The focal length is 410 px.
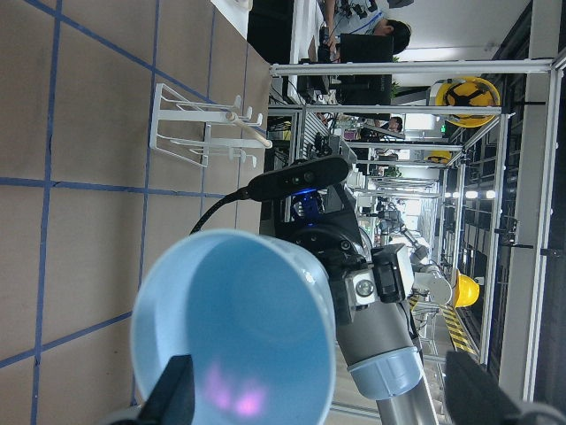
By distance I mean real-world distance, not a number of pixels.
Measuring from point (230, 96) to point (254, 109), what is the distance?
0.198m

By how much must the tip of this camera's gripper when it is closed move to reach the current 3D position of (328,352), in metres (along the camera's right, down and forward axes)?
(0.005, -0.002, 0.003)

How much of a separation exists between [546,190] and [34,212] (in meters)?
1.494

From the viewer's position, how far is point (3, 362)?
21.04 inches

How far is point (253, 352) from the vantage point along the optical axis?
0.198m

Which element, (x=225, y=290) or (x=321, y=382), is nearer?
(x=321, y=382)

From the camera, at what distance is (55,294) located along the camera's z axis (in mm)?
610

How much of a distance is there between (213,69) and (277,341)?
37.84 inches

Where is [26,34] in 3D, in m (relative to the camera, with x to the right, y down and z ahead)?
(-0.336, -0.233, 0.528)

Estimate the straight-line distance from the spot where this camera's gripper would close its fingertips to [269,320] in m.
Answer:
0.050

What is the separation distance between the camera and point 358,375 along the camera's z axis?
40.7cm

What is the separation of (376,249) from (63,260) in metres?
0.513

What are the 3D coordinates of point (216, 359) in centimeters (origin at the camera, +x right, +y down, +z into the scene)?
(-3.2, 6.6, 18.7)

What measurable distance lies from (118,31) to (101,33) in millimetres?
42

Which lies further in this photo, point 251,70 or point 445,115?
point 445,115

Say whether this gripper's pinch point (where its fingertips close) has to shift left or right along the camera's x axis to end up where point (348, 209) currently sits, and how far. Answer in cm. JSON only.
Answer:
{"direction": "right", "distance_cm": 3.9}

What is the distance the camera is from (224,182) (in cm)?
116.0

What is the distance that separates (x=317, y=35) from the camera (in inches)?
99.40

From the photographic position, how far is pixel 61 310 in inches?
24.58

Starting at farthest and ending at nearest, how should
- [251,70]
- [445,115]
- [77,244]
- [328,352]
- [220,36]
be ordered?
[445,115]
[251,70]
[220,36]
[77,244]
[328,352]

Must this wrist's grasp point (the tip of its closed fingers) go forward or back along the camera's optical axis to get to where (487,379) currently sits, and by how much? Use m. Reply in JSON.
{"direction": "back", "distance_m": 0.038}

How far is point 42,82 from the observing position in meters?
0.557

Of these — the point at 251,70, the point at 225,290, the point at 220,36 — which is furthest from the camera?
the point at 251,70

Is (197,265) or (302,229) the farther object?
(302,229)

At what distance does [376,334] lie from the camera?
39.4cm

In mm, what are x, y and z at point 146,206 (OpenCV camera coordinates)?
(-276, -15, 813)

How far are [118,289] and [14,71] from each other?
1.302 ft
